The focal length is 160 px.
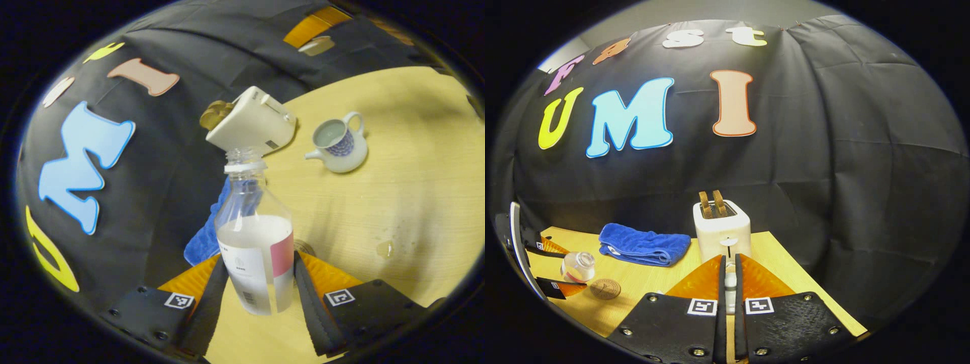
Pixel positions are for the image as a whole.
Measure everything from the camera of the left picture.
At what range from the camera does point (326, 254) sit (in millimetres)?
172

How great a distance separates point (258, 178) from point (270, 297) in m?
0.111

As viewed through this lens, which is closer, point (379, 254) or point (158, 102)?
point (379, 254)

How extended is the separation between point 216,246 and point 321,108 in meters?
0.477

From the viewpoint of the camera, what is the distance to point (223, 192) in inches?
17.58

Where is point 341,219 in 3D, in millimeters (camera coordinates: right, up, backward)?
(133, -58, -184)

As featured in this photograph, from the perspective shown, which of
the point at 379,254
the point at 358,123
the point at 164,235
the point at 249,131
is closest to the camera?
the point at 379,254

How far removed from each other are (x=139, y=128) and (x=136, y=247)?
390 mm

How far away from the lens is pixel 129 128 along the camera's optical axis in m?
0.365

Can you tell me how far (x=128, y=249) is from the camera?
34.8 centimetres

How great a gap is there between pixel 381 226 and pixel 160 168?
19.61 inches

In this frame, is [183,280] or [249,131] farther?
[249,131]

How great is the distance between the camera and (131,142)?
1.211ft

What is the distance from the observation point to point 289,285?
0.351 feet

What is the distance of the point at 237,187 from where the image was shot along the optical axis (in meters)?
0.106

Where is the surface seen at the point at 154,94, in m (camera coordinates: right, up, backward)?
(-0.300, 0.328, -0.404)

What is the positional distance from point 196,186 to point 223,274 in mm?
384

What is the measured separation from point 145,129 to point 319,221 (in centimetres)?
50.4

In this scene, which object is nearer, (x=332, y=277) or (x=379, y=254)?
(x=332, y=277)

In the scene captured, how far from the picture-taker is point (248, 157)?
0.336 ft

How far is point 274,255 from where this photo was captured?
9.4 cm

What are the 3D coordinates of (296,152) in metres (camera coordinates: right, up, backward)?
(0.121, 0.077, -0.345)

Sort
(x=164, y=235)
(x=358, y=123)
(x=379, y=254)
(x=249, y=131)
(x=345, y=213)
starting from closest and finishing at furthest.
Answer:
(x=379, y=254) < (x=345, y=213) < (x=358, y=123) < (x=249, y=131) < (x=164, y=235)
